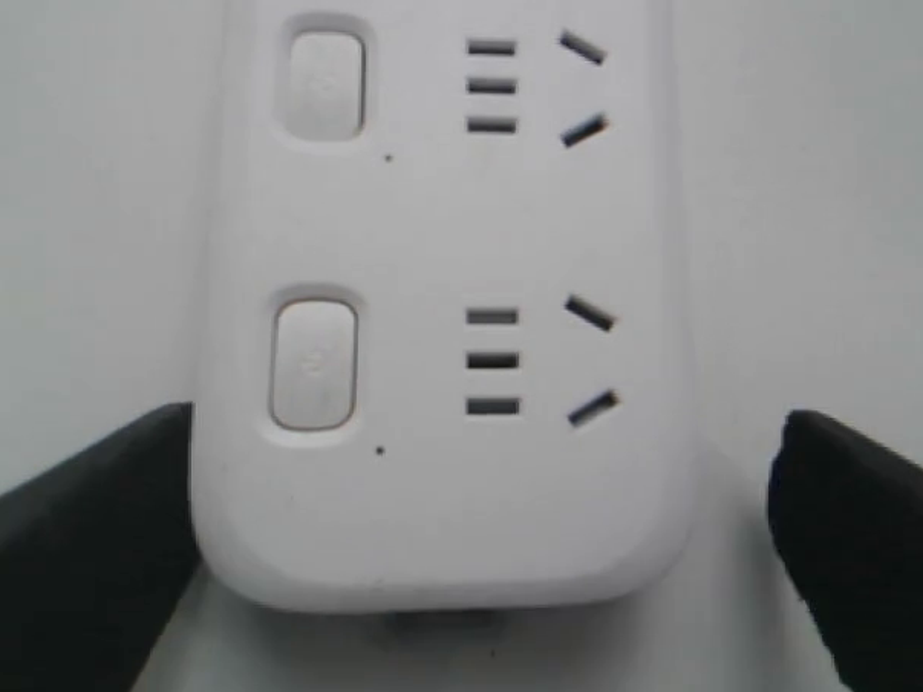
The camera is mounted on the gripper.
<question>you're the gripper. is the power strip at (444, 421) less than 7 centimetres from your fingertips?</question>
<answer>Yep</answer>
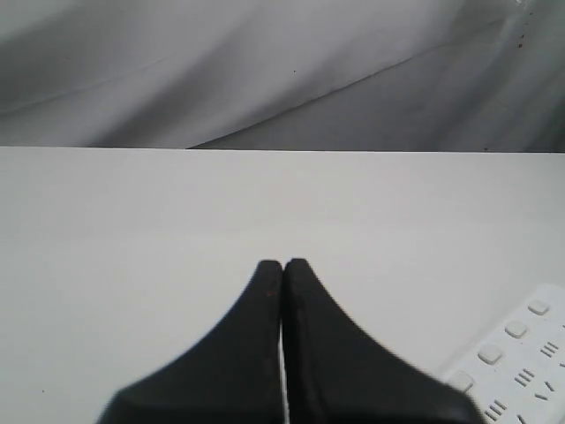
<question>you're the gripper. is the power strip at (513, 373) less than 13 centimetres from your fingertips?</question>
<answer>Nope</answer>
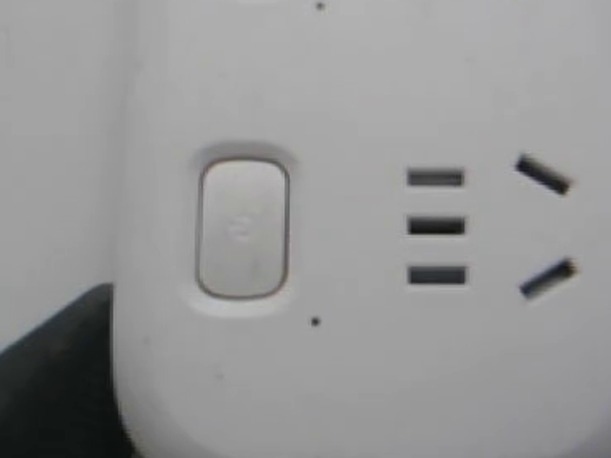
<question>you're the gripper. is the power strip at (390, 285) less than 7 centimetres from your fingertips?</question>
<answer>Yep</answer>
